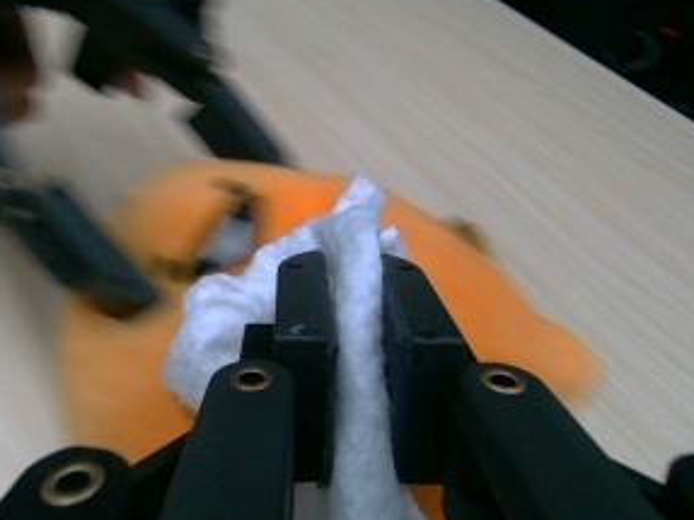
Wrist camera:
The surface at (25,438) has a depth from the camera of 164 millimetres.
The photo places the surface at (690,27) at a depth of 1615 millimetres.
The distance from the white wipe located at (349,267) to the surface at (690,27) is 1931 millimetres.
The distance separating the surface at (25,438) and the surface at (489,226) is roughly 243 millimetres.
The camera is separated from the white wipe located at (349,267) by 95 millimetres.
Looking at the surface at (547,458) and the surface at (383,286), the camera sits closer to the surface at (547,458).
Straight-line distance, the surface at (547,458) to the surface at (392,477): 28 millimetres.
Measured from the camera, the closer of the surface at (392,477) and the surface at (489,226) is the surface at (392,477).
